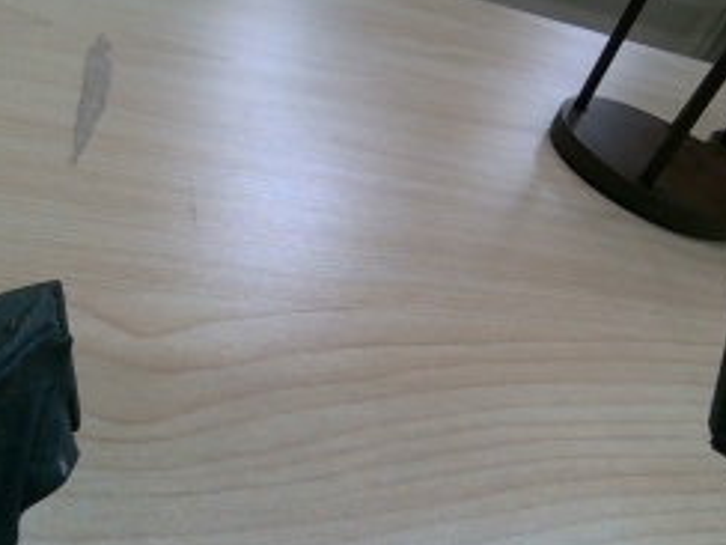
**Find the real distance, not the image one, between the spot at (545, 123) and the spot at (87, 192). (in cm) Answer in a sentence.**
The distance separating the spot at (545, 123) and the spot at (87, 192) is roughly 24.3 cm.

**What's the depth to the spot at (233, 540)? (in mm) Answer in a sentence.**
The z-distance from the camera to the spot at (233, 540) is 122 mm.

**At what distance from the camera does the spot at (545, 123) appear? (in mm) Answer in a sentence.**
The distance between the lens and the spot at (545, 123) is 344 mm.

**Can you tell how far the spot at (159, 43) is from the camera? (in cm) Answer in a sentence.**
From where the picture was taken, the spot at (159, 43) is about 26.8 cm away.

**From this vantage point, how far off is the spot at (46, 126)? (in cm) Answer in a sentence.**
From the viewpoint of this photo, the spot at (46, 126) is 20.0 cm away.

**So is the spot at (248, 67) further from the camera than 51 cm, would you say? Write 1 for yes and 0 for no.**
0

